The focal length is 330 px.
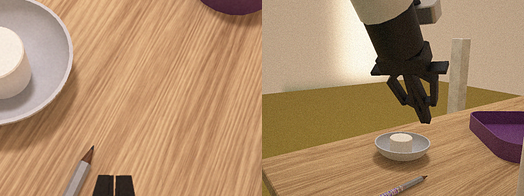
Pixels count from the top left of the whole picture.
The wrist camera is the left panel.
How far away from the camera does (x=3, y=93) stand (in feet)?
0.858

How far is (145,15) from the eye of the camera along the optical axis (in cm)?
32.9

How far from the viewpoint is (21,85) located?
269 millimetres

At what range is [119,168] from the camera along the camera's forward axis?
0.266m

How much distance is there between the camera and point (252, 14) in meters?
0.346

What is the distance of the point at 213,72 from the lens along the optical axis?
0.312 metres

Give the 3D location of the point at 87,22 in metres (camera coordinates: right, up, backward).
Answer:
(-0.043, 0.074, -0.317)

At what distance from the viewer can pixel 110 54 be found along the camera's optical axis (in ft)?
1.004

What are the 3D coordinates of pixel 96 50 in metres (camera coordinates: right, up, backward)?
(-0.033, 0.045, -0.306)

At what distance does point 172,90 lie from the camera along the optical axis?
0.300 metres
